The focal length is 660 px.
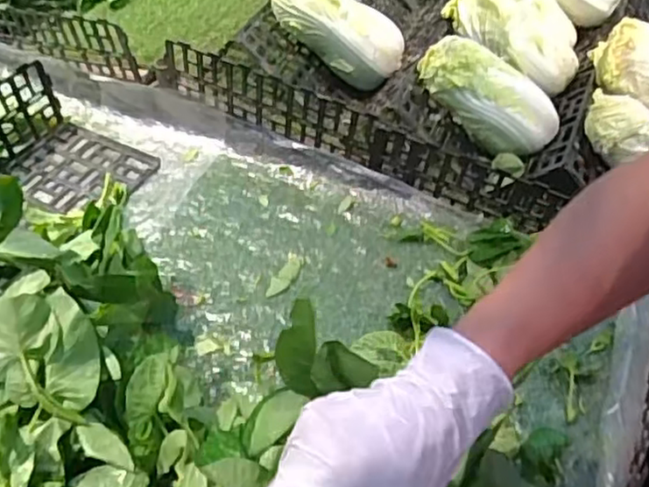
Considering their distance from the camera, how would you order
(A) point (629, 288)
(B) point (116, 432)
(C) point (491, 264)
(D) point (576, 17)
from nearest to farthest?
(A) point (629, 288) < (B) point (116, 432) < (C) point (491, 264) < (D) point (576, 17)

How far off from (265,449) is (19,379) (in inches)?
7.75

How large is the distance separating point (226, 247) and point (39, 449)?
1.109 ft

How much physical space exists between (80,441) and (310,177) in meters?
0.449

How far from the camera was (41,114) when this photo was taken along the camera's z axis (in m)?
0.929

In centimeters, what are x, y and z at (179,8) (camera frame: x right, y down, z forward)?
(-24.2, -39.7, 108.6)

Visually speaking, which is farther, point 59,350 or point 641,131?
point 641,131

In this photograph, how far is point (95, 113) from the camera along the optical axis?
0.975m

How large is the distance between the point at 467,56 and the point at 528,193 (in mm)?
179

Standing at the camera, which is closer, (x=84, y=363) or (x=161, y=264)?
(x=84, y=363)

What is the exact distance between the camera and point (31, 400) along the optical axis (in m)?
0.516

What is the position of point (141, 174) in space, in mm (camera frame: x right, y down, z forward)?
(-247, -95, 887)

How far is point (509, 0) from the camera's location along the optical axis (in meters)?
0.950

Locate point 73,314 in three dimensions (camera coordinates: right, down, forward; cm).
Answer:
(-20.3, 5.7, 53.7)

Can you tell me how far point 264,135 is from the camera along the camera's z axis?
0.883m

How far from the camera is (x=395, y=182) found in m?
0.825

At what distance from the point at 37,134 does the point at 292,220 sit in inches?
15.97

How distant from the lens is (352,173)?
33.20 inches

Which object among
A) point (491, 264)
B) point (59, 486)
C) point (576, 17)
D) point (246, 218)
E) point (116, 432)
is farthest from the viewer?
point (576, 17)

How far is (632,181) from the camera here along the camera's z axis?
0.393 metres

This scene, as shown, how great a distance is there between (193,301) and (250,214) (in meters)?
0.143

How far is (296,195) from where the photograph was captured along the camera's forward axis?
0.849m

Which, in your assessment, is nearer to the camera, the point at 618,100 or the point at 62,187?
the point at 618,100
